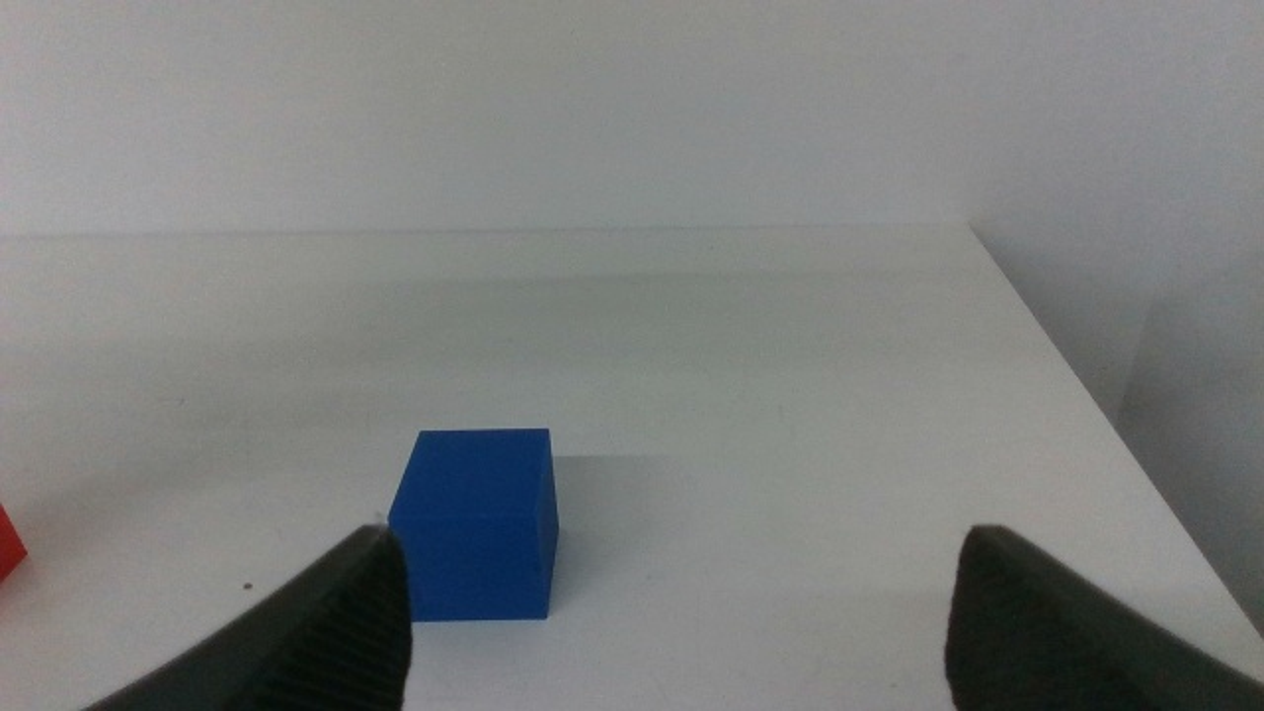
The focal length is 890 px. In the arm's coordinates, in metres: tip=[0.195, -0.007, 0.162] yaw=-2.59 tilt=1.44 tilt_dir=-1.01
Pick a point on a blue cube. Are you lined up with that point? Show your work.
Blue cube: at (476, 500)
Going straight down, the gripper lands: below the picture
Error right in the picture ≈ -0.060 m
Error up in the picture ≈ 0.149 m
Picture right, in the arm's axes = (cos(yaw), sin(yaw)) = (cos(-2.59), sin(-2.59)) = (-0.852, -0.524)
Picture up, in the arm's axes = (-sin(yaw), cos(yaw)) = (0.524, -0.852)
Move = error right × picture right + error up × picture up = -0.060 × (-0.852, -0.524) + 0.149 × (0.524, -0.852) = (0.129, -0.096) m
Goal = tip + move = (0.195, -0.007) + (0.129, -0.096) = (0.324, -0.103) m
Distance to move = √(0.129² + (-0.096)²) = 0.161 m
Lined up (within 0.02 m)? 0.161 ≥ 0.02, so no
